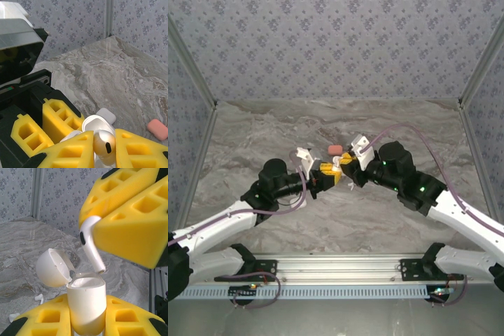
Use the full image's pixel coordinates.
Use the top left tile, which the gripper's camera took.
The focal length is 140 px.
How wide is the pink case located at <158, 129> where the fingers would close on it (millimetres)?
41

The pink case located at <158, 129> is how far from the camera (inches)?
15.5

